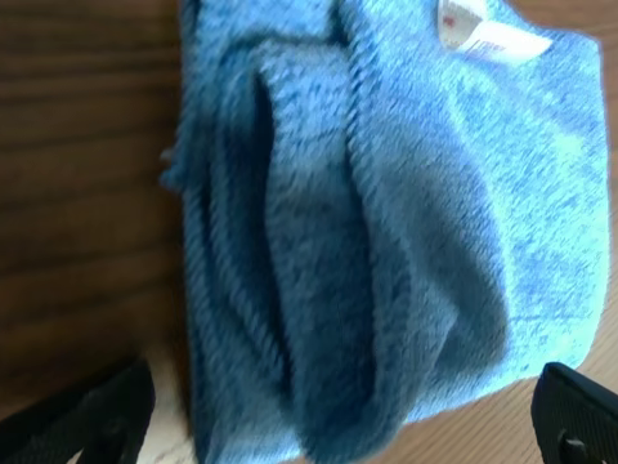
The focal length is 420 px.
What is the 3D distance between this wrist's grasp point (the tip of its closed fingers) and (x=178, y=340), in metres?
0.04

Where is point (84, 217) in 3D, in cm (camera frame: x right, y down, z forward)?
(-4.9, -0.3, 9.6)

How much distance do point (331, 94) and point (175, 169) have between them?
35mm

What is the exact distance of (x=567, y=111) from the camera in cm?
12.4

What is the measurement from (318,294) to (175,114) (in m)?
0.06

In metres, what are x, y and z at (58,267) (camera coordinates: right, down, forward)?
(-0.054, 0.008, 0.093)

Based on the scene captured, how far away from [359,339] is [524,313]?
53 mm

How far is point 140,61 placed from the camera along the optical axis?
10.2cm

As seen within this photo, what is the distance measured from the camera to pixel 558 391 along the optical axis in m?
0.08

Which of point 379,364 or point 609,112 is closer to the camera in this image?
point 379,364

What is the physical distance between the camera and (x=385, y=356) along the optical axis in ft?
0.27

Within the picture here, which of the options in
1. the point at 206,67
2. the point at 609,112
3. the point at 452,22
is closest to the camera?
the point at 206,67

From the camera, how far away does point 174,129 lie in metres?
0.10

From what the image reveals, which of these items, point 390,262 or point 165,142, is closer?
point 390,262

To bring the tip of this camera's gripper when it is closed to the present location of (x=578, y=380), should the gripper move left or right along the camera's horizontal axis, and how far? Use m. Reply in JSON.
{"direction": "right", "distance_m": 0.047}

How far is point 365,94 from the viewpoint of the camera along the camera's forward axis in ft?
0.27

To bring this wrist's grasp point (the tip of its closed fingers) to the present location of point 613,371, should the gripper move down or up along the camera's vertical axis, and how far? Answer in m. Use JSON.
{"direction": "down", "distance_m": 0.046}

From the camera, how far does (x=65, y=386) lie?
9.3 centimetres

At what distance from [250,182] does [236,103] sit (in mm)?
15

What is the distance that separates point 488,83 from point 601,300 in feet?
0.28

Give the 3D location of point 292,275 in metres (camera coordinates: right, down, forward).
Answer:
(-0.003, 0.008, 0.083)

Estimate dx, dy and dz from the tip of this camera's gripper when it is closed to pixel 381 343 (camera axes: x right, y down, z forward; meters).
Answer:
(0.009, -0.011, -0.011)

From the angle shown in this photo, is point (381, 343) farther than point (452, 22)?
No

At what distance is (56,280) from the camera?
93 millimetres

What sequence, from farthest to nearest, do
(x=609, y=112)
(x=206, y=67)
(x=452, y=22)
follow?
(x=609, y=112) → (x=452, y=22) → (x=206, y=67)

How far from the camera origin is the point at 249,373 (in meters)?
0.09

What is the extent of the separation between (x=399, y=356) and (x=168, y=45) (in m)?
0.09
